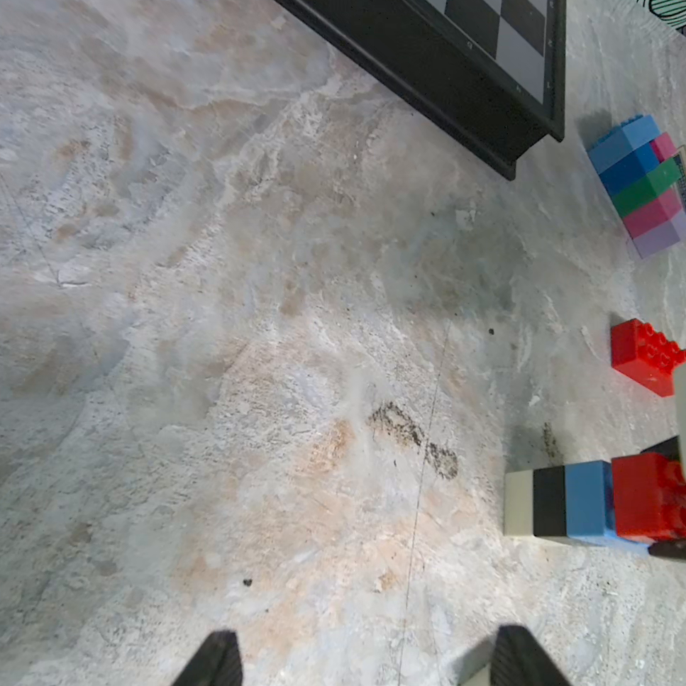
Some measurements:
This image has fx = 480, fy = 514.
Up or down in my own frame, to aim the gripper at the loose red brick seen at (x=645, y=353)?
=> Down.
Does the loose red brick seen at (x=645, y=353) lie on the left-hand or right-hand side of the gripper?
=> Right.
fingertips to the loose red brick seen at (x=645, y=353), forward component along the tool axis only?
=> Roughly 24.0 cm.
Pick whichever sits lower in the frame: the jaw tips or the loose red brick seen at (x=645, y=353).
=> The jaw tips.
